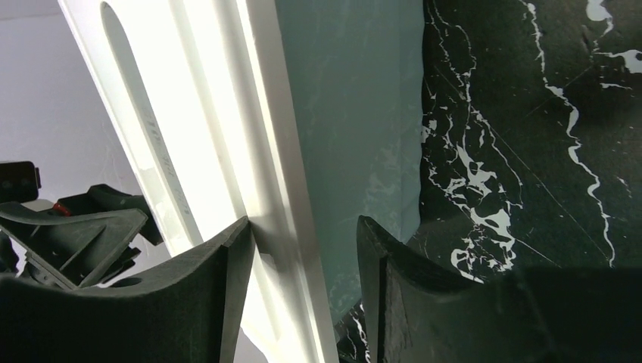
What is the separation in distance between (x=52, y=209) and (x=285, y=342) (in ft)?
0.921

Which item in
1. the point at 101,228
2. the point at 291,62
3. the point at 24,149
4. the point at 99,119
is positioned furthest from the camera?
the point at 99,119

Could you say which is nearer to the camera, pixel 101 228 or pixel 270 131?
pixel 270 131

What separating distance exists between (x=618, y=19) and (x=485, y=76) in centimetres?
6.2

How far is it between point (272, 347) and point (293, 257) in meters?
0.087

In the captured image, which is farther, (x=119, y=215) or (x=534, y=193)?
(x=119, y=215)

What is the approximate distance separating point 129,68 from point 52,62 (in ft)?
2.043

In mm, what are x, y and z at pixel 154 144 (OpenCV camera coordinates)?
(-105, -25, 206)

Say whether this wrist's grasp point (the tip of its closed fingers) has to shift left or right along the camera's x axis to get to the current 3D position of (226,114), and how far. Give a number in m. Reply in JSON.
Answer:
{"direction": "left", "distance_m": 0.027}

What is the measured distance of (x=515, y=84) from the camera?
0.186 meters

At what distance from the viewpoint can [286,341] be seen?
177 millimetres

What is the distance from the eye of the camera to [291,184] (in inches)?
4.90

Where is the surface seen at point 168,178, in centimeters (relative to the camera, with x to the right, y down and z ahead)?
(-10.2, -0.4, 21.8)

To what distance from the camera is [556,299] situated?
3.2 cm

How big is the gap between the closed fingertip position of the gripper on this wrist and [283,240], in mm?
16

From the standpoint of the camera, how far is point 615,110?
0.159 m

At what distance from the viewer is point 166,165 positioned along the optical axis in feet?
0.690

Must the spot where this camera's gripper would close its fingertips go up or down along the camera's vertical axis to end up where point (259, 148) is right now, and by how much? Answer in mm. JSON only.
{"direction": "up", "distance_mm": 31}

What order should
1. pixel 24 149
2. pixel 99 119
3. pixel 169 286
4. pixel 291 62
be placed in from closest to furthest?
1. pixel 169 286
2. pixel 291 62
3. pixel 24 149
4. pixel 99 119

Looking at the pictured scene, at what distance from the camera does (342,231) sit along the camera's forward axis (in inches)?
7.27

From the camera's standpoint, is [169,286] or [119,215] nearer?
[169,286]

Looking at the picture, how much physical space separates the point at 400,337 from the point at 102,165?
74.5cm

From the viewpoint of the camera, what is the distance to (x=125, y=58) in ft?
0.584

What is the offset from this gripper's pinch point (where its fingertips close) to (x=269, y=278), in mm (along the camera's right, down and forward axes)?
(-17, 28, 9)

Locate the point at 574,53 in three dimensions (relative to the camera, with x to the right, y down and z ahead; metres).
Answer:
(0.126, -0.065, 0.161)

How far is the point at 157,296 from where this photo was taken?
6.1cm

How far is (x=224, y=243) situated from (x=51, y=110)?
71.5 centimetres
